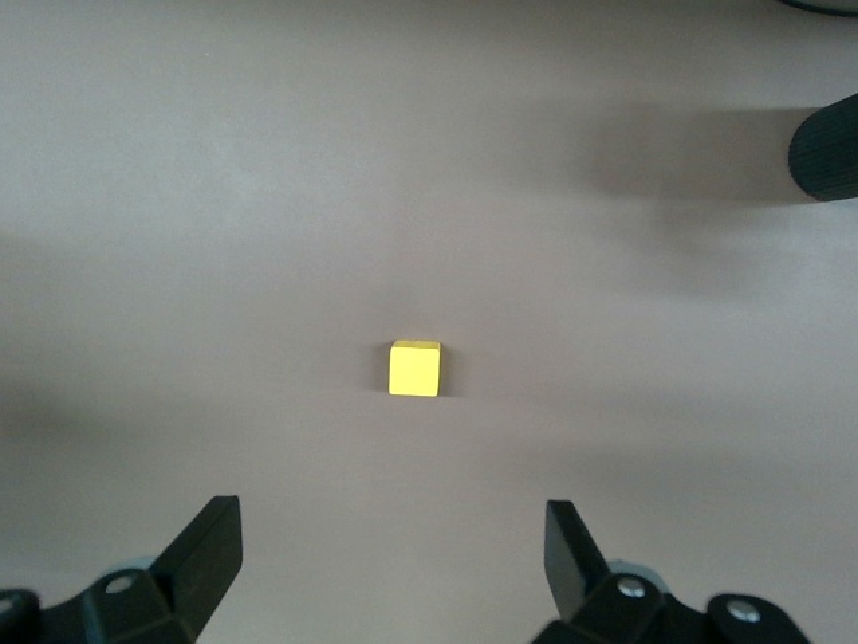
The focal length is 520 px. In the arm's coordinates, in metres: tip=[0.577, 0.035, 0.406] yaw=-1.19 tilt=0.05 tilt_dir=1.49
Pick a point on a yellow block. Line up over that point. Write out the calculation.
Yellow block: pixel (416, 358)
Where the gripper would land: (435, 349)
Gap right in the picture ≈ -0.020 m
Gap up in the picture ≈ -0.008 m
Picture right, in the arm's axes = (cos(yaw), sin(yaw)) = (cos(-1.19), sin(-1.19)) = (0.372, -0.928)
Picture up, in the arm's axes = (-sin(yaw), cos(yaw)) = (0.928, 0.372)
Move = gap right × picture right + gap up × picture up = -0.020 × (0.372, -0.928) + (-0.008) × (0.928, 0.372) = (-0.015, 0.016) m
Target = tip + move = (0.577, 0.035) + (-0.015, 0.016) = (0.562, 0.051) m
Length of the move = √((-0.015)² + 0.016²) = 0.022 m
Lined up already (within 0.02 m)? 0.022 ≥ 0.02, so no
